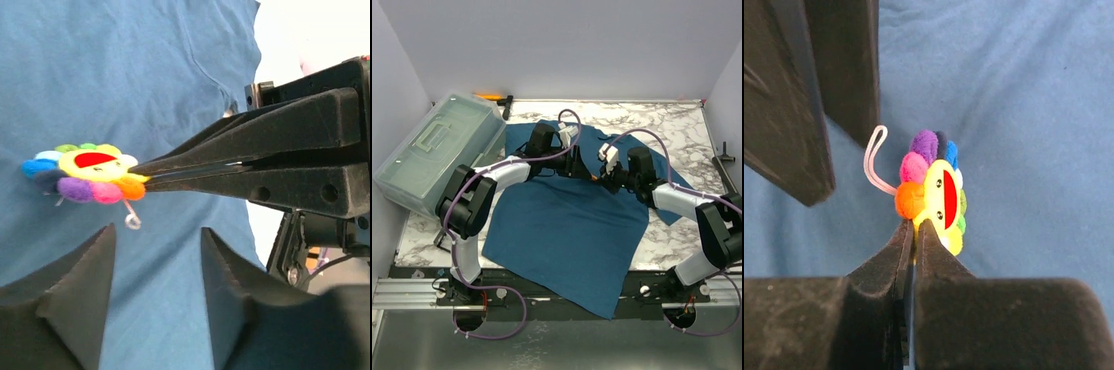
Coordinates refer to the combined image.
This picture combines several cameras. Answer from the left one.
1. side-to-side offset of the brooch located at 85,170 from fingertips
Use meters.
Something like 0.04 meters left.
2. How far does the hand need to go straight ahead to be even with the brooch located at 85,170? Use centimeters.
That'd be 3 centimeters.
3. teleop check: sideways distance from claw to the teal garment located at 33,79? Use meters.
I'd say 0.09 meters left.
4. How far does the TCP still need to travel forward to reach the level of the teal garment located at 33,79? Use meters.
Something like 0.11 meters.
